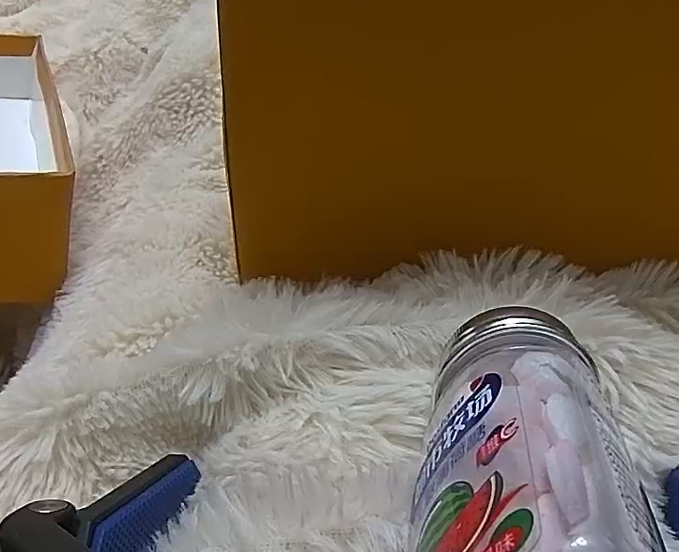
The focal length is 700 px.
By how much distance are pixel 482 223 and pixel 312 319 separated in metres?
0.054

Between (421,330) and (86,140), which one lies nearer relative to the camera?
(421,330)

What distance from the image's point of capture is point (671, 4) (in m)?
0.143

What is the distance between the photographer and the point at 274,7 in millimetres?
151

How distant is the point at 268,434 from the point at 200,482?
0.017 metres

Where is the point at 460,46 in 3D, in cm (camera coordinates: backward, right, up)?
(-15.4, 2.7, 5.3)

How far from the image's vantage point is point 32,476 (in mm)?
153

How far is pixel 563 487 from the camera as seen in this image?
0.310ft

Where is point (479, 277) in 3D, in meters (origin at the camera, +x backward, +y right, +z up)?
(-0.183, 0.037, 0.000)

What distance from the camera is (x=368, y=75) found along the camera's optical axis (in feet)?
0.524

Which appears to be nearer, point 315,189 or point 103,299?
point 315,189

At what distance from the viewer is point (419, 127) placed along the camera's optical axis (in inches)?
6.59

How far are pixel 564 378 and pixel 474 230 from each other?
7.1 cm

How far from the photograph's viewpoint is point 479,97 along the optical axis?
6.35 inches

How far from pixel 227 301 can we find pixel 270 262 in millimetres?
18

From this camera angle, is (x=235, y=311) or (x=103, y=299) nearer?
(x=235, y=311)

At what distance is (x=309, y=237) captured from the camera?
0.622 ft

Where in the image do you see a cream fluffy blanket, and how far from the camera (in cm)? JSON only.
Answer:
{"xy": [270, 350], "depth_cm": 15.7}

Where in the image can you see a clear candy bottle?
(533,500)

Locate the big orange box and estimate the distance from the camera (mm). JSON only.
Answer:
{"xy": [609, 106], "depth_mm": 161}
